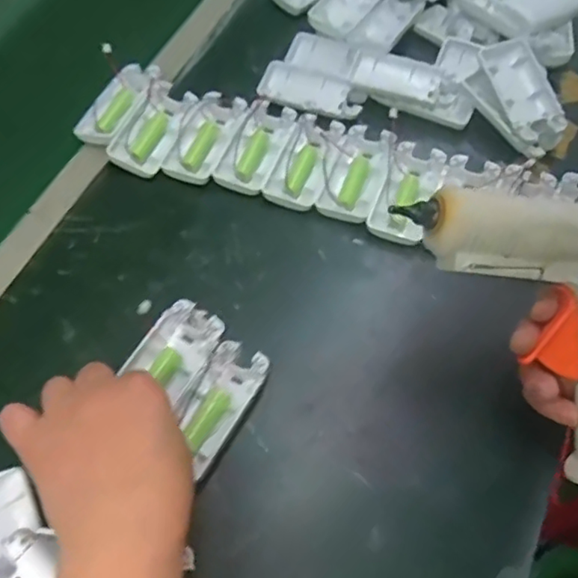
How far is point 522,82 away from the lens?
52.5cm

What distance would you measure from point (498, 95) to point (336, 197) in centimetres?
17.7

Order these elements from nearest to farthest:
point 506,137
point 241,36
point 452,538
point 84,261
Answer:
point 452,538, point 84,261, point 506,137, point 241,36

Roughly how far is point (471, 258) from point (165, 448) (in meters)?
0.195

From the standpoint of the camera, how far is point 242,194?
497mm

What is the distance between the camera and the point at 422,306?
45.9 cm

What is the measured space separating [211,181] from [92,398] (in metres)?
0.238

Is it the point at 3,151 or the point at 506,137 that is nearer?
the point at 506,137

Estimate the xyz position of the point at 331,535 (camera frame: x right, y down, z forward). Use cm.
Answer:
(2.7, 15.6, 37.8)

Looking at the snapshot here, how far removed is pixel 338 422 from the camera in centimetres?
41.6

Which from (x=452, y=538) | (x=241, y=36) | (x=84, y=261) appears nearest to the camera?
(x=452, y=538)

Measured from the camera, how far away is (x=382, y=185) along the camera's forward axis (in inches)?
19.23

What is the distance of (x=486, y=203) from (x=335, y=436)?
0.186m

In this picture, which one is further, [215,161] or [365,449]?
[215,161]

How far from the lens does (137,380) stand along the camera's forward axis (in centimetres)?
33.2

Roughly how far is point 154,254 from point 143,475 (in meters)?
0.221

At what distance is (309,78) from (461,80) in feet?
0.448

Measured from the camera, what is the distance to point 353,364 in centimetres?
43.9

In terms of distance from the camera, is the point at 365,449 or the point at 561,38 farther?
the point at 561,38

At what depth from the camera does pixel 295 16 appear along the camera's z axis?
2.049 ft

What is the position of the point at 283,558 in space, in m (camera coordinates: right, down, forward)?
(-0.003, 0.168, 0.372)

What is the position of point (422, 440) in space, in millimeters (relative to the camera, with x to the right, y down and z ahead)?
(92, 104, 411)

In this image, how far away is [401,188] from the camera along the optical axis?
0.501 meters
